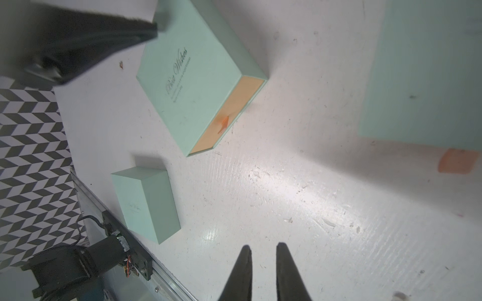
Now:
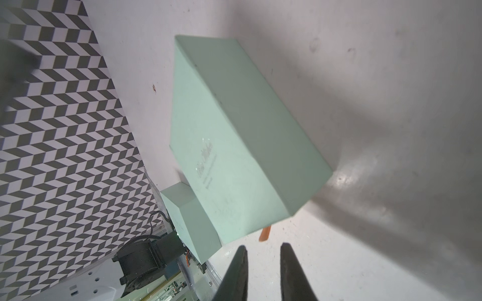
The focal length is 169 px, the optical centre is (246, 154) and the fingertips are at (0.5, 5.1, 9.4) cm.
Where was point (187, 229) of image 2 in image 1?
[147, 205]
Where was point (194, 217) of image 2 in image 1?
[155, 193]
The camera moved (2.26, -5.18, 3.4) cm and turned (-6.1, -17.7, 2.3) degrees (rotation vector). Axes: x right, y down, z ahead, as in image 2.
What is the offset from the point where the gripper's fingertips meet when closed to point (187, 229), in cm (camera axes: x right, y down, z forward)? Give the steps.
In image 1: (147, 205)
Lens distortion: small
Corrected for the turn = (147, 205) rotated by (6.1, 17.7, -2.3) degrees = (211, 184)
Shift in y = 184 - 229 = -45 px
Pixels from centre = 184 - 154 = 30 px
Depth = (focal length × move down - pixels from centre × move ahead) / shift = (169 × (-5.18) - 30 × 3.4) / (-45) = (-875.42 - 102) / (-45) = -977.42 / (-45) = 21.7 cm
Right of the camera ≈ -7.6 cm
Down from the camera ≈ 9.0 cm
From the fingertips = (right, down, depth) - fingertips = (-7.6, 9.0, 21.7) - (0.5, 5.1, 9.4) = (-8.1, 3.9, 12.3) cm
Would the fingertips close on that exact spot? no
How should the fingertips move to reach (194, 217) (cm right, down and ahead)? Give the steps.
In image 1: (155, 193)
Lens distortion: small
Corrected for the turn = (155, 193) rotated by (6.1, 17.7, -2.3) degrees = (216, 174)
Shift in y = 174 - 217 = -43 px
Pixels from centre = 174 - 154 = 20 px
Depth = (focal length × move down - pixels from centre × move ahead) / shift = (169 × (-5.18) - 20 × 3.4) / (-43) = (-875.42 - 68) / (-43) = -943.42 / (-43) = 21.9 cm
Right of the camera ≈ -6.8 cm
Down from the camera ≈ 7.6 cm
From the fingertips = (right, down, depth) - fingertips = (-6.8, 7.6, 21.9) - (0.5, 5.1, 9.4) = (-7.3, 2.5, 12.5) cm
Would the fingertips close on that exact spot? no
